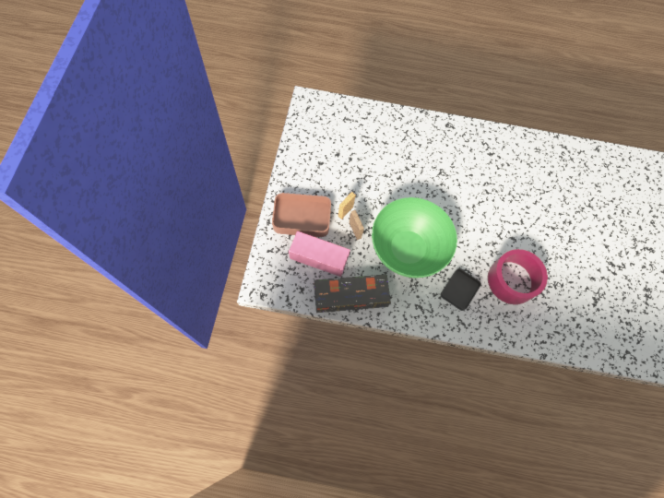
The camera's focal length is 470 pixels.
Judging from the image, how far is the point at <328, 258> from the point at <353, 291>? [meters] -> about 0.076 m
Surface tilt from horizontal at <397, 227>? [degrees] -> about 35 degrees
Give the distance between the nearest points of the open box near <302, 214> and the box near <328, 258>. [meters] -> about 0.008 m
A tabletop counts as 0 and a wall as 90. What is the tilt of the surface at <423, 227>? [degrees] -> about 38 degrees
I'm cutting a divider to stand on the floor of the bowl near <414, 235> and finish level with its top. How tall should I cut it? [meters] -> about 0.057 m
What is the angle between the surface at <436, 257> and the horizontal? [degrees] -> about 43 degrees
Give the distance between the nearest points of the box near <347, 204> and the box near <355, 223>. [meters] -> about 0.015 m
